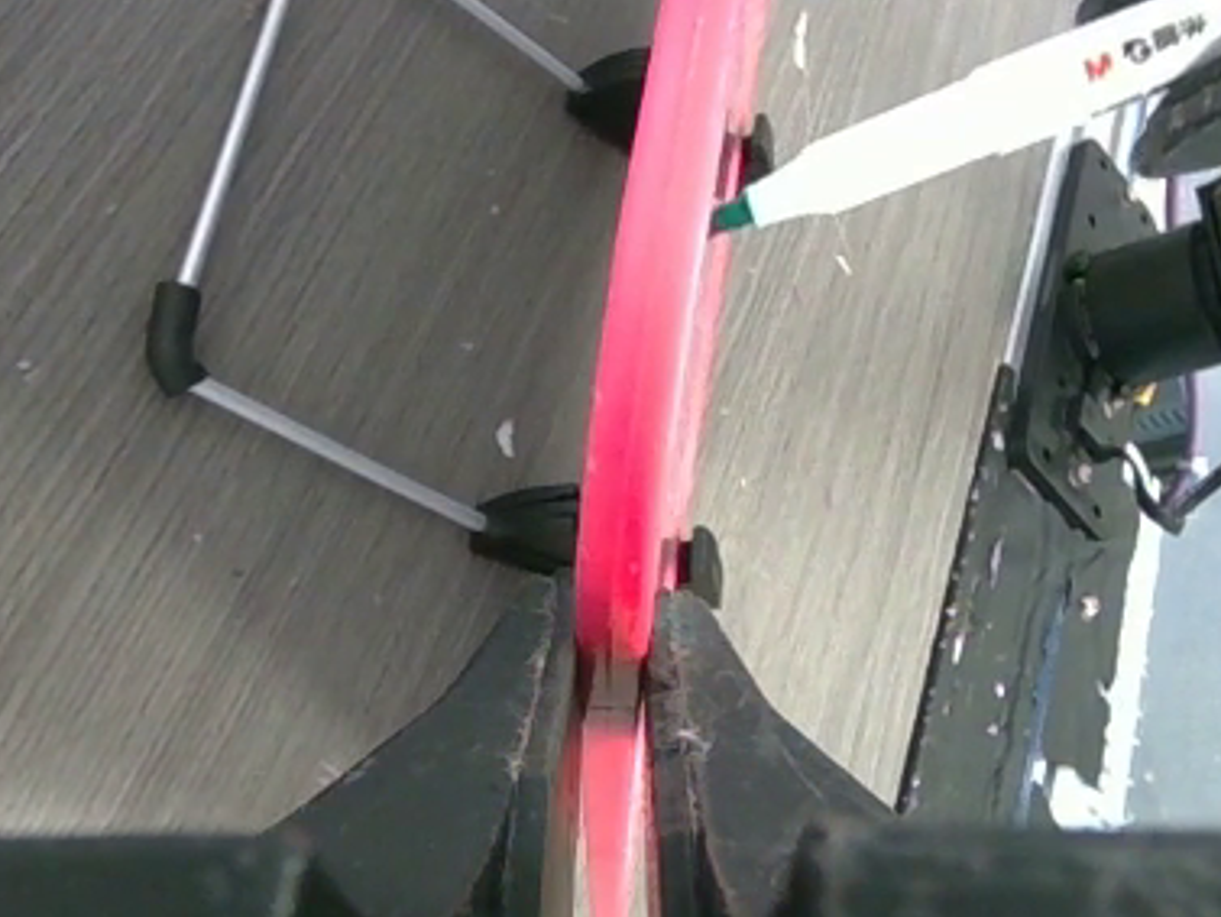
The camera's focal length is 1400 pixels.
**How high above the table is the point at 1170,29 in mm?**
236

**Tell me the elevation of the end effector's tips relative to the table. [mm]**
182

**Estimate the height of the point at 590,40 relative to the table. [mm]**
0

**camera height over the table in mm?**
292

